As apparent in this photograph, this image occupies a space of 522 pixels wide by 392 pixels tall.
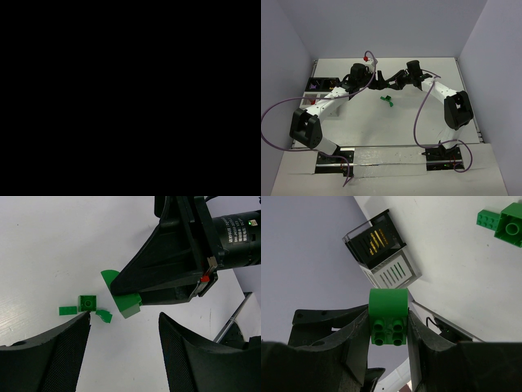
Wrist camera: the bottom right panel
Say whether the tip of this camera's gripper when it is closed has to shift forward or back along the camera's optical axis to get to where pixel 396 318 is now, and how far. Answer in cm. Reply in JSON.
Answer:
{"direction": "back", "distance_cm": 1.8}

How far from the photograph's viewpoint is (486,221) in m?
0.197

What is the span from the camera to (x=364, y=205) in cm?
55.0

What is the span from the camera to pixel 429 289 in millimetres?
529

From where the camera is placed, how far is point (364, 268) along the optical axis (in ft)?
1.703

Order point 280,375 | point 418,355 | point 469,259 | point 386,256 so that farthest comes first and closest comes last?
point 386,256
point 469,259
point 418,355
point 280,375

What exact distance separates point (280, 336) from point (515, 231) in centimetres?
82.2

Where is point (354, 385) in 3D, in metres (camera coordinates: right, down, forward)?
(-0.022, 0.051, 0.088)

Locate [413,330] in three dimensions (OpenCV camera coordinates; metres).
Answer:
(0.011, 0.022, 0.094)

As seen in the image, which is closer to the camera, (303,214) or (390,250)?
(390,250)

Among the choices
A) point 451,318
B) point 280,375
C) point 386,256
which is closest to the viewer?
point 280,375

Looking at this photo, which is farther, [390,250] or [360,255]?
[390,250]

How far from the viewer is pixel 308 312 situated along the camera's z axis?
21.6cm

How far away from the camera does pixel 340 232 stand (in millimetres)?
651

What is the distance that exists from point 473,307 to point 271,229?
0.711 metres

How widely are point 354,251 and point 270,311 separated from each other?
44.2 centimetres

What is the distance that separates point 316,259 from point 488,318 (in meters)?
0.630

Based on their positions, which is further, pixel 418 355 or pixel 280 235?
pixel 280 235

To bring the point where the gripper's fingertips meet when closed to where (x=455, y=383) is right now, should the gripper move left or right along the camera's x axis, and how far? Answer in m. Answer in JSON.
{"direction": "right", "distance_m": 0.019}

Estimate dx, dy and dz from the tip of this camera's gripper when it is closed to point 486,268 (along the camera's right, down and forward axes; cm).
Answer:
(15.5, -5.8, 10.9)

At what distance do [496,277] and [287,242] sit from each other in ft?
2.249

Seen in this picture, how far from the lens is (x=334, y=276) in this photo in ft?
2.239

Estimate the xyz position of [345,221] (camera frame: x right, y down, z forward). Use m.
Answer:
(-0.202, -0.289, 0.648)

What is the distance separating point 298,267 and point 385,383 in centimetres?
54.0

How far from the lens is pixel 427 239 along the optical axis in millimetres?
349

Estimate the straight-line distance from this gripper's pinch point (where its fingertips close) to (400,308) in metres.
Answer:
0.024

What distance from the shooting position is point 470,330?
1.516 feet
